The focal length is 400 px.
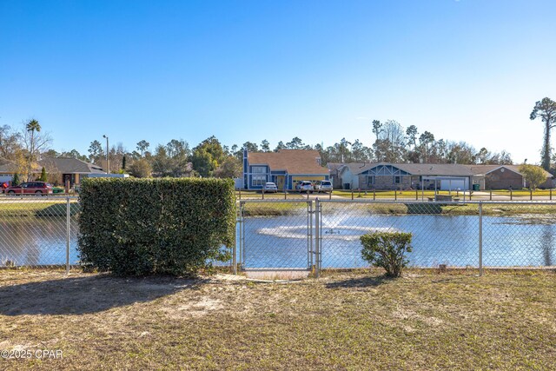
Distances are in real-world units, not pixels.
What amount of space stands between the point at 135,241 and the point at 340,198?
3115 centimetres

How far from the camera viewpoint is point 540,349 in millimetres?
3844

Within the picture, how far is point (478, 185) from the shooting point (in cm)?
5662

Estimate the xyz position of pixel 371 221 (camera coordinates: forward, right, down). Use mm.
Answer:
(22219, 5195, 1981)

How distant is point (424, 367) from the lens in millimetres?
3504

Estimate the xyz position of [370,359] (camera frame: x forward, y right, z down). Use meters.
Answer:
(3.65, 0.85, 1.59)

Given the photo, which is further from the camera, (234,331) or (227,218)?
(227,218)

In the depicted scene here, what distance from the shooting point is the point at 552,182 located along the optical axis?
68750mm

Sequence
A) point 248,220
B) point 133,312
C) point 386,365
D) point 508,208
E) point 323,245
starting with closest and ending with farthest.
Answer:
point 386,365 < point 133,312 < point 323,245 < point 248,220 < point 508,208

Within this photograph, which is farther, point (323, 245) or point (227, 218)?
point (323, 245)

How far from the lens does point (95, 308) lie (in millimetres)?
5227

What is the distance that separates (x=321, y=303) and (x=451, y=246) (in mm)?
11196

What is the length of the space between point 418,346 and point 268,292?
8.63 feet

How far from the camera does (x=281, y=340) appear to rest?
4.10 meters

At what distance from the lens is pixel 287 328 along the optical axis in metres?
4.43

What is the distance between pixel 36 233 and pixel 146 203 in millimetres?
14787

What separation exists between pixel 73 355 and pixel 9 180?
59115mm

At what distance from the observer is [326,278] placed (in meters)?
7.11

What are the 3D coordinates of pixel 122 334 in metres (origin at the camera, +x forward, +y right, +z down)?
(4.29, -1.67, 1.60)

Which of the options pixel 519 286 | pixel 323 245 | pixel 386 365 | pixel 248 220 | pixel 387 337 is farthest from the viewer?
pixel 248 220

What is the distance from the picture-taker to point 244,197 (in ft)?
126

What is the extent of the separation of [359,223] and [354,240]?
23.1 feet

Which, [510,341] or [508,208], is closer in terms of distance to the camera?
[510,341]
